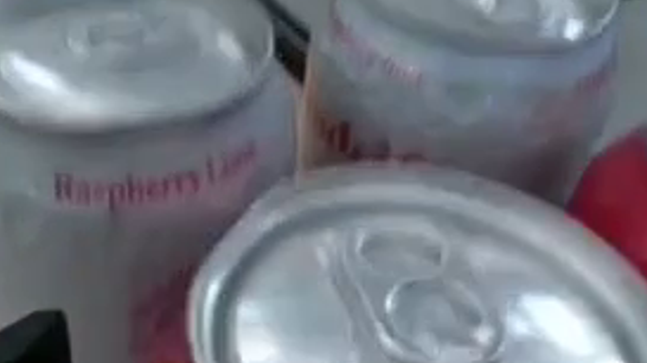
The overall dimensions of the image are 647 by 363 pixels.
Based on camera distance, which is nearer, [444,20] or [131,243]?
[131,243]

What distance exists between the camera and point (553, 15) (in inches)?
6.33

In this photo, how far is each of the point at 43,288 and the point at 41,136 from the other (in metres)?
0.027

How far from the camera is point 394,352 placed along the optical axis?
0.258 ft

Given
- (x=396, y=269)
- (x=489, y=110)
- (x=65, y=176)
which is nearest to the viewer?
(x=396, y=269)

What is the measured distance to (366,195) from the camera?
9.8 centimetres

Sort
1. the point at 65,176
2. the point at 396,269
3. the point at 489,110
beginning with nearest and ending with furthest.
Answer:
the point at 396,269
the point at 65,176
the point at 489,110

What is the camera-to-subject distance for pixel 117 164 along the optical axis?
0.114 m

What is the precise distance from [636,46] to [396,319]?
7.497 ft

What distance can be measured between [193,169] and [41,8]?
45mm

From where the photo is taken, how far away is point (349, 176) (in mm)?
102

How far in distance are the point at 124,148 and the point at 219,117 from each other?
0.016 metres

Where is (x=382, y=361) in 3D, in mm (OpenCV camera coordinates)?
(6, 19, 80)

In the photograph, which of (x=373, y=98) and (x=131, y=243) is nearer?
(x=131, y=243)

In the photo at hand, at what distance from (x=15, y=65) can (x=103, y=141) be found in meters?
0.022

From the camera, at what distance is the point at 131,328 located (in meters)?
0.128

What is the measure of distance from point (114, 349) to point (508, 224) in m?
0.073

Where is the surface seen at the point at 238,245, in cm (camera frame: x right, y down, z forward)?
(-1.0, 0.8, 9.0)

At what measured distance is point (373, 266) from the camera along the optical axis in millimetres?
90

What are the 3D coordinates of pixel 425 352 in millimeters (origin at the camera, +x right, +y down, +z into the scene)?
(10, 18, 79)

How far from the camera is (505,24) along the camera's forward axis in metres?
0.157

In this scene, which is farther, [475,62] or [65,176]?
[475,62]

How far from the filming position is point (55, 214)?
115 millimetres
